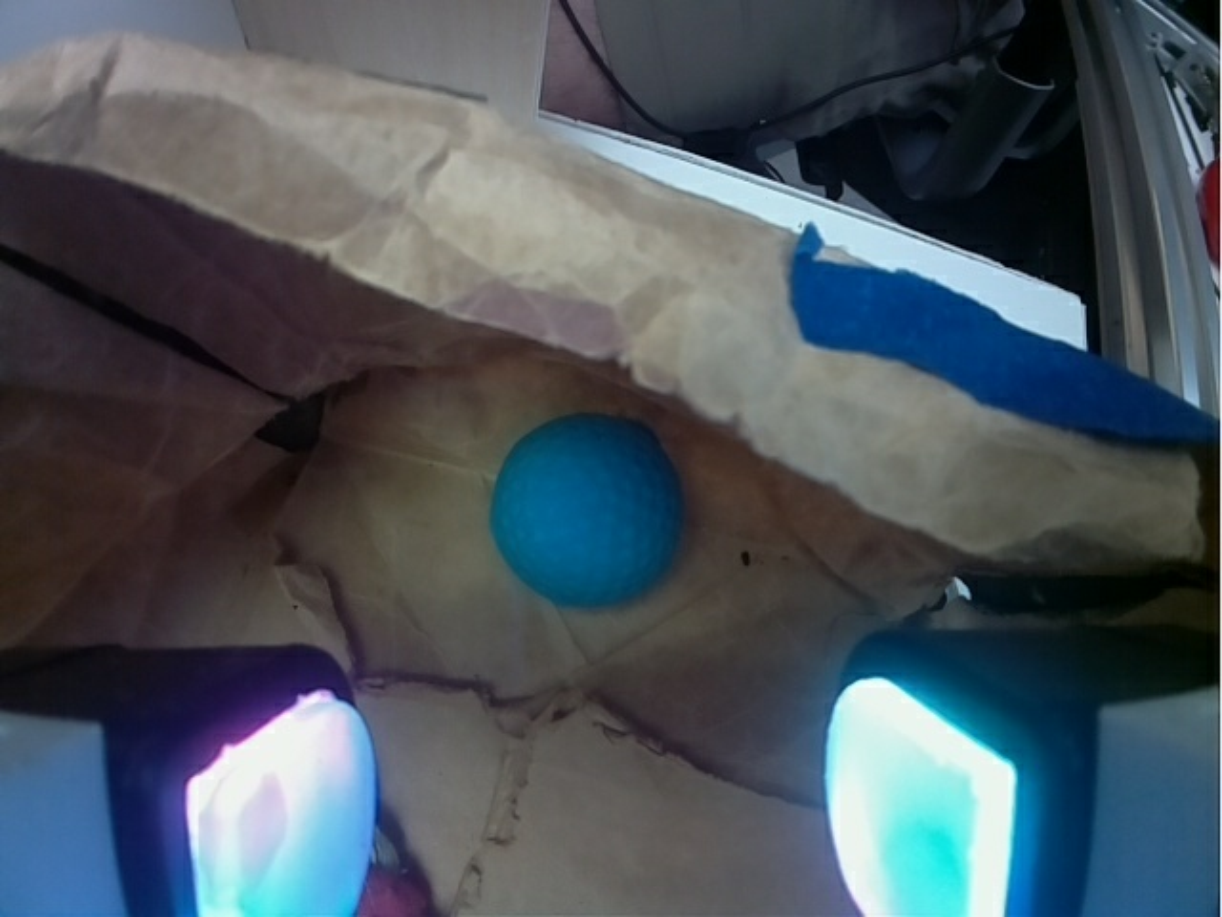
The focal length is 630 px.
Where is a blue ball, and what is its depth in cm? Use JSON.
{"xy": [587, 511], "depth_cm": 12.2}
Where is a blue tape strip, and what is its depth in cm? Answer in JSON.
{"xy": [976, 342], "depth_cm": 5.5}
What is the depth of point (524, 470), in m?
0.127
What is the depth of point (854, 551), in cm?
14.5
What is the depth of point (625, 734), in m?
0.138
